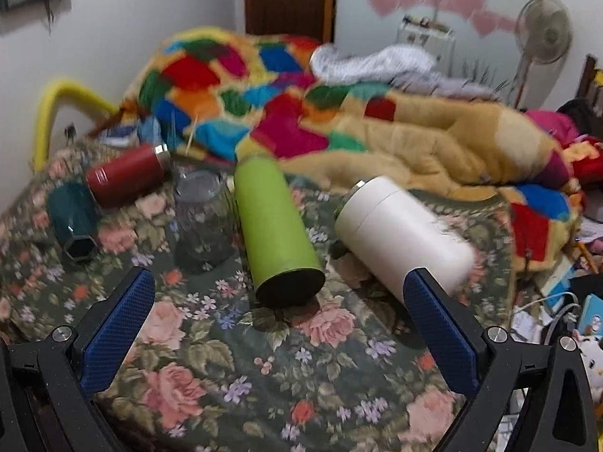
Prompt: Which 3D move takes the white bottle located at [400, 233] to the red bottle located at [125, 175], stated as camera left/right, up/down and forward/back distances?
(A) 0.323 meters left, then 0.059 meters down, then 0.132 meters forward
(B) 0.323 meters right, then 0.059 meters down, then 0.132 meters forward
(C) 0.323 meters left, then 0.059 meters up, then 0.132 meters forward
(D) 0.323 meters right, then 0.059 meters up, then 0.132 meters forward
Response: (C)

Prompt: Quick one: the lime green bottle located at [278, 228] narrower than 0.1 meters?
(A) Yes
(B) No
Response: (A)

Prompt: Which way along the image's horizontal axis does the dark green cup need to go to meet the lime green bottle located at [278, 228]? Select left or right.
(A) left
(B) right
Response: (B)

